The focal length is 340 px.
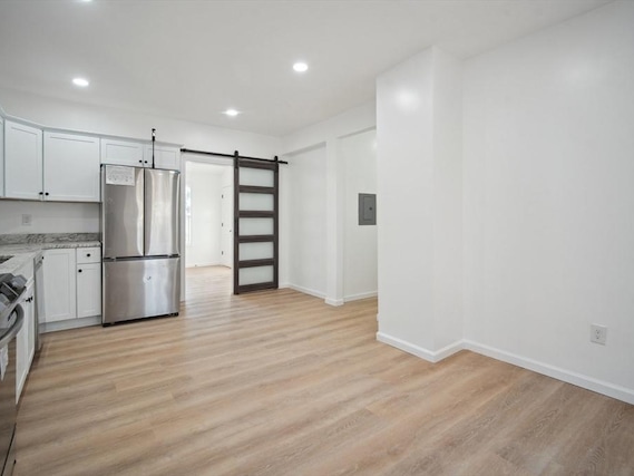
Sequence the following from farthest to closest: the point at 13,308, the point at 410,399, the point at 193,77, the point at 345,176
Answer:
the point at 345,176, the point at 193,77, the point at 410,399, the point at 13,308

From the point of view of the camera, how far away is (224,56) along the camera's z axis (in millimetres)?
3088

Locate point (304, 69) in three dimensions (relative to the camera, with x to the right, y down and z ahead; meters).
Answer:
(-0.12, -1.65, 3.36)

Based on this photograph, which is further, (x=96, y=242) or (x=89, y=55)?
(x=96, y=242)

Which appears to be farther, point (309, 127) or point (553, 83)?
point (309, 127)

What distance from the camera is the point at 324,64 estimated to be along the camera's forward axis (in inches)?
127

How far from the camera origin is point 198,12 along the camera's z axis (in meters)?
2.46

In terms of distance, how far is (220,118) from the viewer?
492cm

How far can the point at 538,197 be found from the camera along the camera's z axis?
8.76ft

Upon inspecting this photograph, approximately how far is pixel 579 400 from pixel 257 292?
4.37m

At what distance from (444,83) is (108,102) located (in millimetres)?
3851

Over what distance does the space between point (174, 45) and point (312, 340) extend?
293 centimetres

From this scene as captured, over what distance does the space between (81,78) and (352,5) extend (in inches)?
114

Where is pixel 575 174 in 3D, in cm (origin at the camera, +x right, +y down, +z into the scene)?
(188, -46, 247)

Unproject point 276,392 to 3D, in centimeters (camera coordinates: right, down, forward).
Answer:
(-28, 107, 238)

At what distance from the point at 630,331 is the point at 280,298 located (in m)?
4.02

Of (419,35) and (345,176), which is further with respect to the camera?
(345,176)

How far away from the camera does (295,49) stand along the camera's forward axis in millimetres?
2969

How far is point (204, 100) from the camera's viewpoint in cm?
418

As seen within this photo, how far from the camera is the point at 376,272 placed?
541 cm

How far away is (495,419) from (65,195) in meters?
4.64

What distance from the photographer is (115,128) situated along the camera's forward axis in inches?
175

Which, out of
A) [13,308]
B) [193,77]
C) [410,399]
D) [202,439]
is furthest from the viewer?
[193,77]
